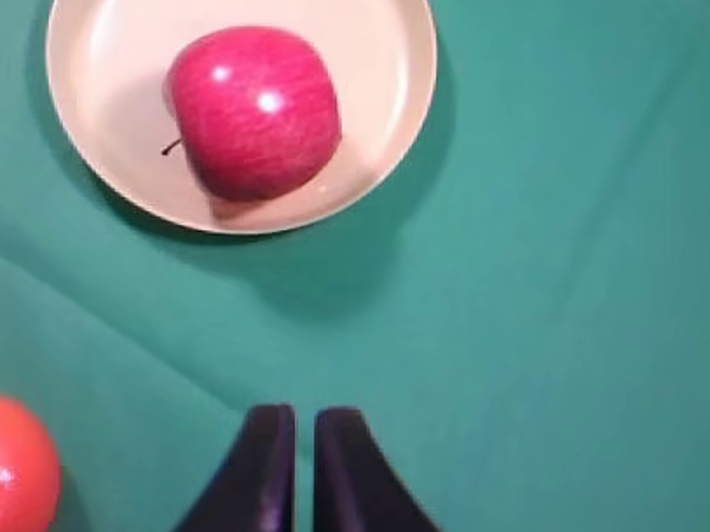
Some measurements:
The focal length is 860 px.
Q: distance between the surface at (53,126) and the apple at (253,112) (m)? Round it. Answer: 0.10
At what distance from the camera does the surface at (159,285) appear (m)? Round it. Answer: 0.36
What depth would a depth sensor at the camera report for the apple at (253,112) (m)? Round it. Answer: 0.34
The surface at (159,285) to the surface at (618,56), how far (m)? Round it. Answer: 0.24
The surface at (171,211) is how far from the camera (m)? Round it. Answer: 0.36
